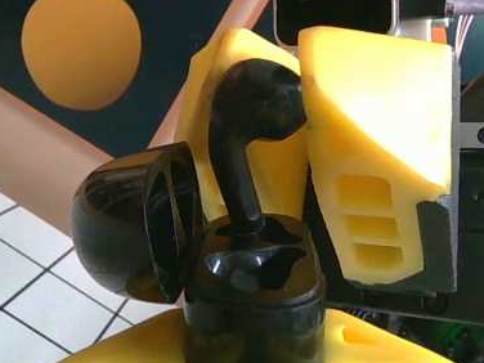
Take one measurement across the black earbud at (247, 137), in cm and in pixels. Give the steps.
Real size ≈ 2.5 cm
Endpoints: (223, 197), (277, 63)
Size in the image = √((277 − 223)² + (197 − 63)²) = 144 px
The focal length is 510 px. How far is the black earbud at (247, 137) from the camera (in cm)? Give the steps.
Distance = focal length × real size ÷ size in the image = 510 × 2.5 ÷ 144 = 8.9 cm
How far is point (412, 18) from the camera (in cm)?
17.0
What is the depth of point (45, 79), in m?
0.74
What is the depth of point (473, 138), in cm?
15.8
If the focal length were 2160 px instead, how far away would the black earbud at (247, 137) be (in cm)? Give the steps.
Distance = focal length × real size ÷ size in the image = 2160 × 2.5 ÷ 144 = 37.5 cm
